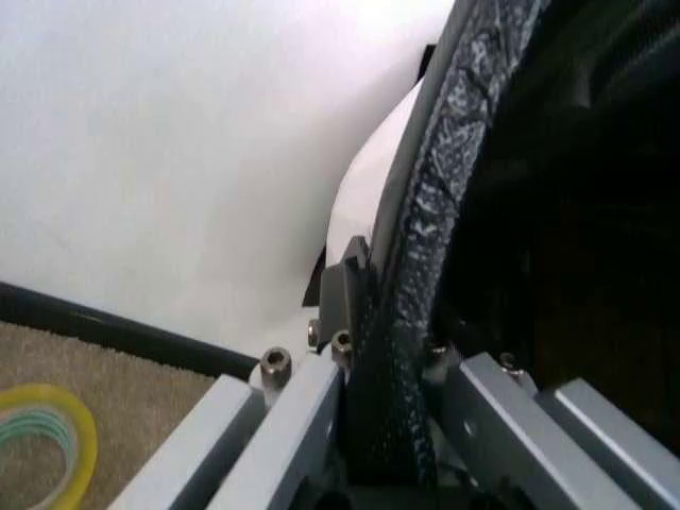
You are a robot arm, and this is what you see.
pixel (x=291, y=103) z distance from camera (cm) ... 32.4
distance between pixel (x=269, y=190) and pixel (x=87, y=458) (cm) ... 29.2
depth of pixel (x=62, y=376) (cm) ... 42.1
